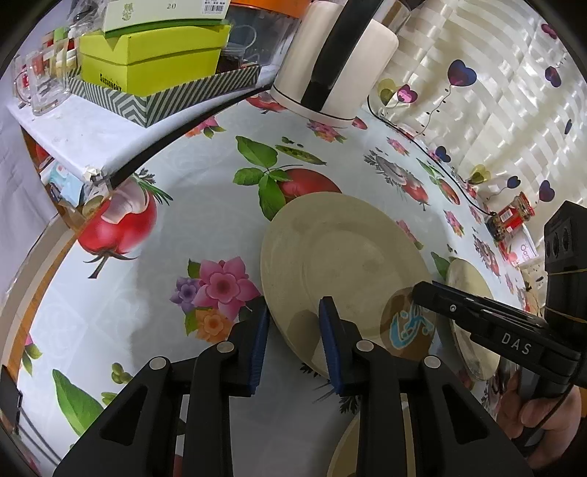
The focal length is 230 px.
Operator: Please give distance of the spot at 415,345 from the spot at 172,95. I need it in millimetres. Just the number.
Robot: 317
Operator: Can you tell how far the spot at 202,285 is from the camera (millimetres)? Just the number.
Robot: 126
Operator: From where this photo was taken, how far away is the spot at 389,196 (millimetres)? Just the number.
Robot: 246
